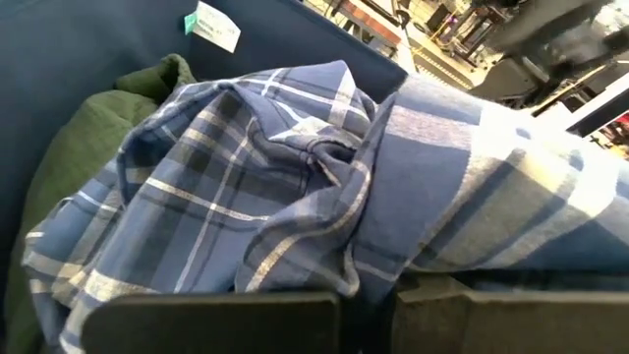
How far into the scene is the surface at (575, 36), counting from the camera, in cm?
Looks like 21.3 cm.
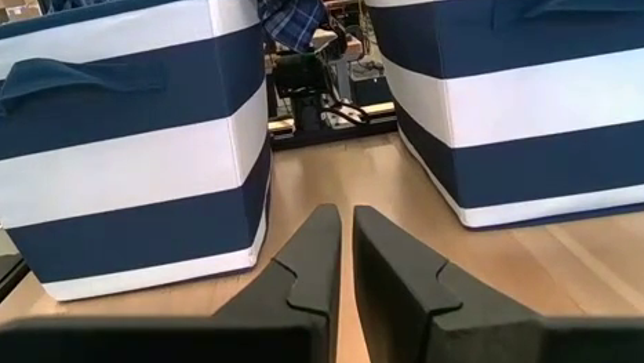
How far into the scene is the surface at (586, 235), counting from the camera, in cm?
Looks like 41.2 cm.
